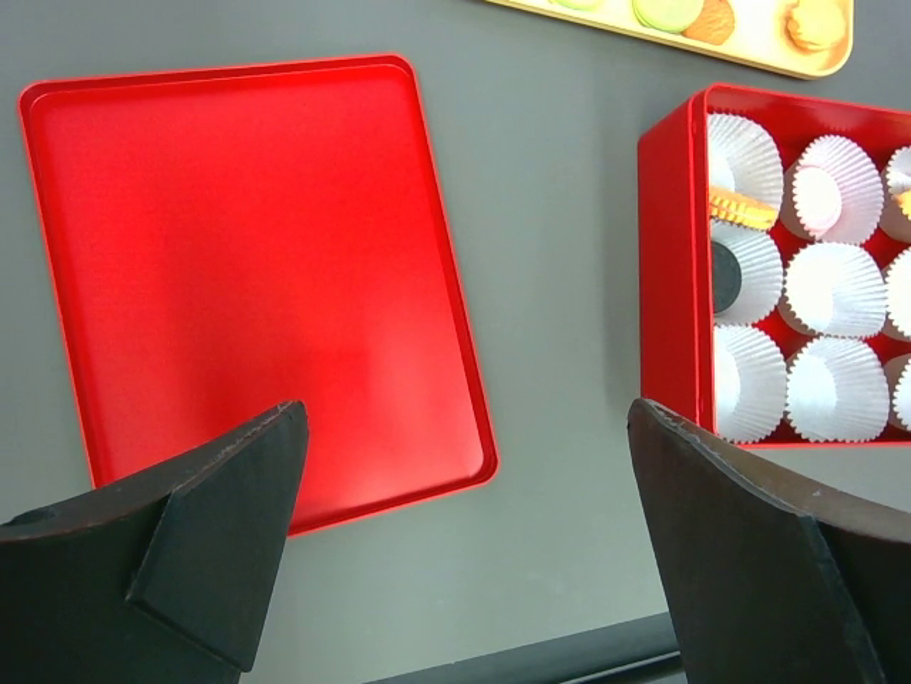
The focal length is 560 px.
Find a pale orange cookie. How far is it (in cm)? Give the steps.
Pixel: (817, 24)
Edges: (786, 26), (846, 26)
Size in the image = 846 - 786 = 60 px
Actual size: about 4.2 cm
Distance = focal length * actual size / size in the image = 560 * 4.2 / 60 = 39.2 cm
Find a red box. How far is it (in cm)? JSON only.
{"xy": [675, 245], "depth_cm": 31.6}
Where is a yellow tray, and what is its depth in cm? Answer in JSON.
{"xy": [760, 43], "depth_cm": 38.3}
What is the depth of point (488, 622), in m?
0.313
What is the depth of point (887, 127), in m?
0.347
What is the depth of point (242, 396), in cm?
29.0
